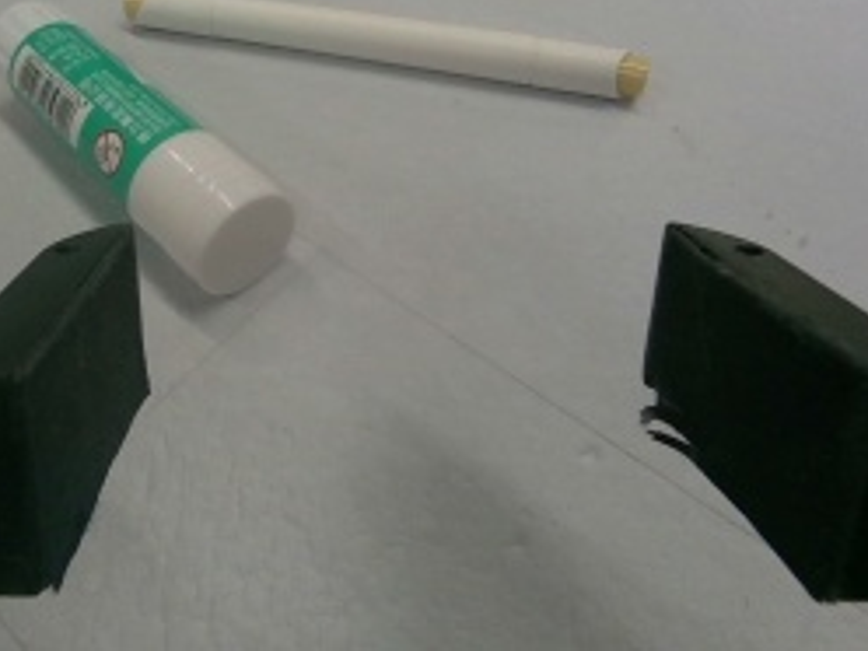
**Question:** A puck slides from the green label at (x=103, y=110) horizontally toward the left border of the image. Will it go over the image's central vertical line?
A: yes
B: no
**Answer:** B: no

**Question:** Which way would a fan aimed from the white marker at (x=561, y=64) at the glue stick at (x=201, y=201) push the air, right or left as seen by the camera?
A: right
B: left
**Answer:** B: left

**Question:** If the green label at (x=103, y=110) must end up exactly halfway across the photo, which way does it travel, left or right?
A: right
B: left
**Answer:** A: right

